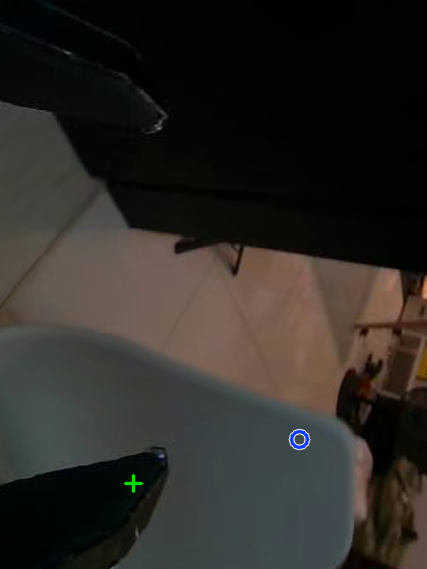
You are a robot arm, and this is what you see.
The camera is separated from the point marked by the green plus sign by 0.10 m.
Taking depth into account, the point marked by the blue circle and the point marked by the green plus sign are 0.41 m apart.
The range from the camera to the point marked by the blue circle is 0.49 m.
